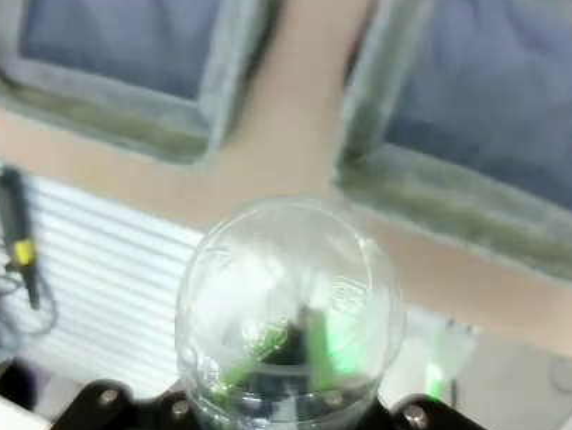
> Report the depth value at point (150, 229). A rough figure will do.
approx. 0.72 metres
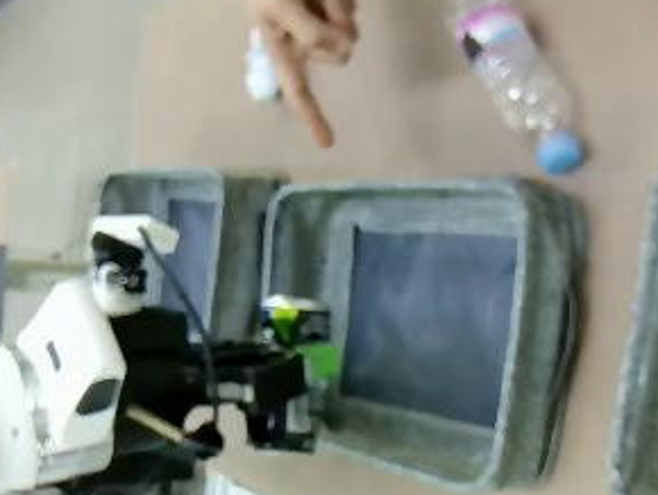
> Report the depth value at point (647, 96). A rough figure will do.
approx. 0.57 metres
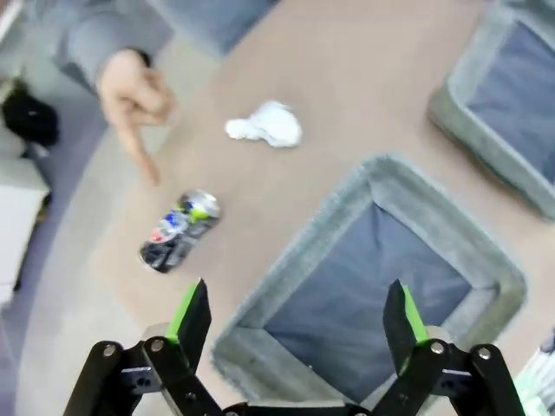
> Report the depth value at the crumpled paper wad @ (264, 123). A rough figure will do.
approx. 0.36 metres
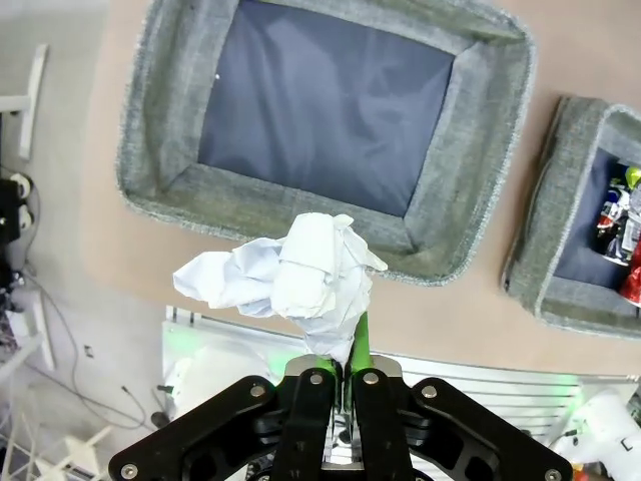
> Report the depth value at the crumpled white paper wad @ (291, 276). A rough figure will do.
approx. 0.11 metres
